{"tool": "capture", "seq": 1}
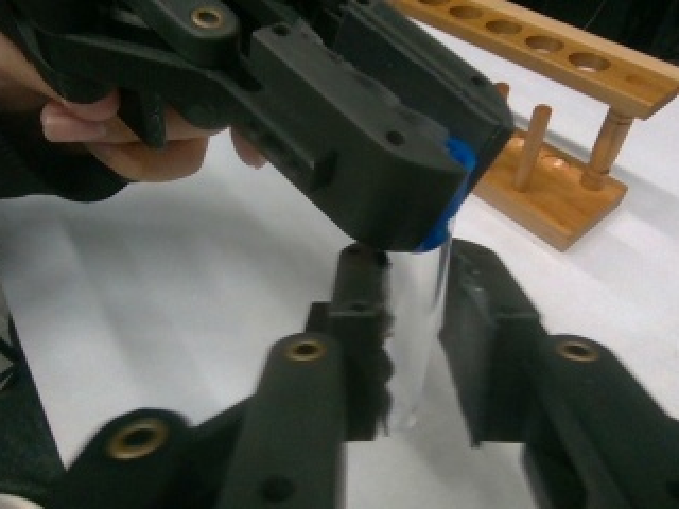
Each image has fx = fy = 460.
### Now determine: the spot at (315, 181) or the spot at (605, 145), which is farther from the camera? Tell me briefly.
The spot at (605, 145) is the more distant one.

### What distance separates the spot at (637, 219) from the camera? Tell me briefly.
Around 28.2 cm.

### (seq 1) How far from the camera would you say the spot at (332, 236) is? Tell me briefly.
28.5 cm or so.

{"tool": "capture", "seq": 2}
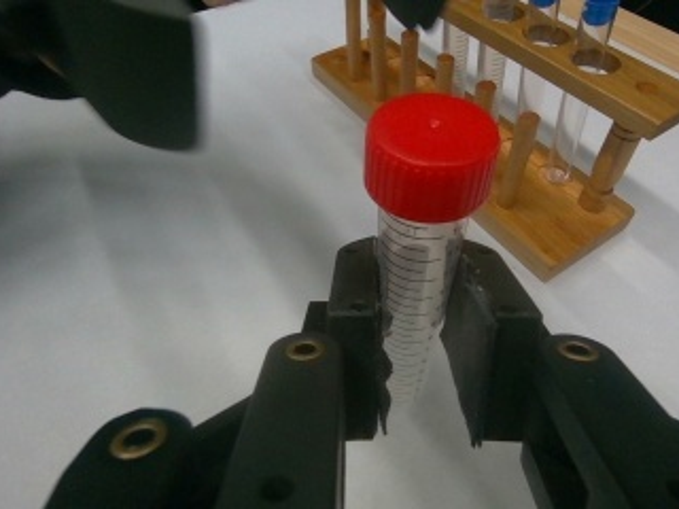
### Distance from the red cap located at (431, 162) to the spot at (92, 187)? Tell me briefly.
Around 29.5 cm.

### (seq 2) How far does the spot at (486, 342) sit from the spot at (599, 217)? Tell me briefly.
It's about 20.2 cm.

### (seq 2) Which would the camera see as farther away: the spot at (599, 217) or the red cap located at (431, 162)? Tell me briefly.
The spot at (599, 217) is further away.

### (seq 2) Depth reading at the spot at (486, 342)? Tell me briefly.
7.5 cm or so.

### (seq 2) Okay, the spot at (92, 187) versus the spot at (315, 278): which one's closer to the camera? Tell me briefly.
Closer: the spot at (315, 278)

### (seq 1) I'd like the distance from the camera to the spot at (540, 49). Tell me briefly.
Roughly 27.4 cm from the viewpoint.

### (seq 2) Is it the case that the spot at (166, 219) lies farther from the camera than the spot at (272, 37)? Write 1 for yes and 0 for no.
0

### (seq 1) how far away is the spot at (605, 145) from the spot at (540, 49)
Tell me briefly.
Somewhere around 7.2 cm.

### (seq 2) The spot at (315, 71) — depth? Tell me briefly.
35.5 cm or so.

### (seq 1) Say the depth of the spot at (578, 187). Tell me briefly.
Roughly 28.3 cm from the viewpoint.

